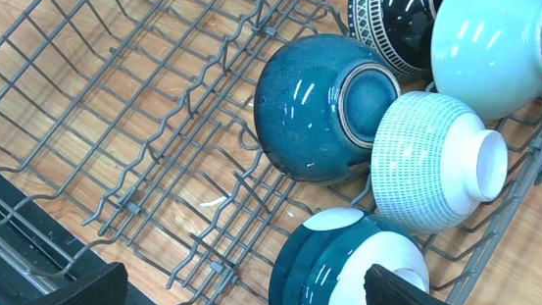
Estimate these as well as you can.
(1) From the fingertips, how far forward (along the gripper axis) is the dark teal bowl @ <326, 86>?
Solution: 175 mm.
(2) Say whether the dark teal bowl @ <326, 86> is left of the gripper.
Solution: No
